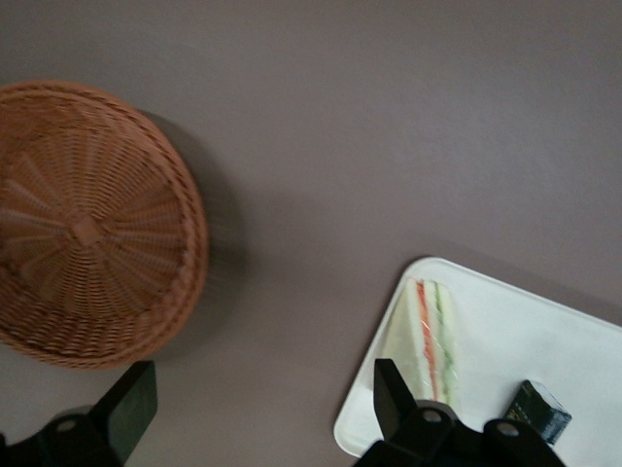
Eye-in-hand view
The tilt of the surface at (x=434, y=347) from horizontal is 2 degrees.
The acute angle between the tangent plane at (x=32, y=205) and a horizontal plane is 1 degree.
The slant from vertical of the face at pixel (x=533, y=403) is 5 degrees.
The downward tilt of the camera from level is 78 degrees.
